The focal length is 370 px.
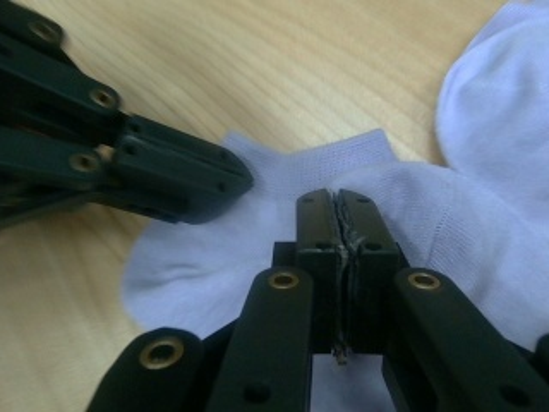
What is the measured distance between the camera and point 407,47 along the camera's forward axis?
0.150m

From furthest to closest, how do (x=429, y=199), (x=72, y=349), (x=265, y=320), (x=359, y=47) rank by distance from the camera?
(x=359, y=47) > (x=72, y=349) > (x=429, y=199) > (x=265, y=320)

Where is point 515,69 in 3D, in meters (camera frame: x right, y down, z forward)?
(0.076, -0.043, 0.113)

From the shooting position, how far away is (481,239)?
0.281 feet

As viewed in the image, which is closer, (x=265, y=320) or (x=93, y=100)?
(x=265, y=320)

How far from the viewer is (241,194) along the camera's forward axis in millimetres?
119

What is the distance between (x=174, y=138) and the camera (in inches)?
4.30

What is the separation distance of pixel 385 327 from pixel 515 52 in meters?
0.102

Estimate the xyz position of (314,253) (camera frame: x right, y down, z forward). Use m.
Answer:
(0.008, 0.009, 0.075)

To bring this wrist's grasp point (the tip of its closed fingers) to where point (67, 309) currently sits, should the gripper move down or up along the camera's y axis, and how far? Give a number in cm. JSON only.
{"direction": "down", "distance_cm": 2.9}

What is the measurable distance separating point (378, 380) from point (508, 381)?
46mm

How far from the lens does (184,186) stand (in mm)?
108

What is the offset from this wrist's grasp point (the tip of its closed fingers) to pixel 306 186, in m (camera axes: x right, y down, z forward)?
(-0.005, -0.012, 0.002)

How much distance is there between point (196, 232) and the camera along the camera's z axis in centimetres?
12.8

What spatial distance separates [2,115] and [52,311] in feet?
0.220

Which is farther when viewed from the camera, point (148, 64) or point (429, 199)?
point (148, 64)

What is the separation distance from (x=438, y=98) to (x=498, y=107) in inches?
1.11

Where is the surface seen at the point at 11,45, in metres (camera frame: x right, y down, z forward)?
(-0.064, -0.039, 0.094)

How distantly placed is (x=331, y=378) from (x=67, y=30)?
205 millimetres

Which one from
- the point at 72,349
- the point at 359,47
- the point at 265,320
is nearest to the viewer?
the point at 265,320

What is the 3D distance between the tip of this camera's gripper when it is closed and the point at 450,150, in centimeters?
5.0

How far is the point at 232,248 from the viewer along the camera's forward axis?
0.356 ft

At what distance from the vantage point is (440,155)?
0.422ft

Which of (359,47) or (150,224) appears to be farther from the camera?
(359,47)

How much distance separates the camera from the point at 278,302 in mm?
64

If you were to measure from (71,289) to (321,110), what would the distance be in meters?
0.112

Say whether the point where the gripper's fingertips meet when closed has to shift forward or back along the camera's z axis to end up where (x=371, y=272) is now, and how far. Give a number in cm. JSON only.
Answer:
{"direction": "back", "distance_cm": 3.9}
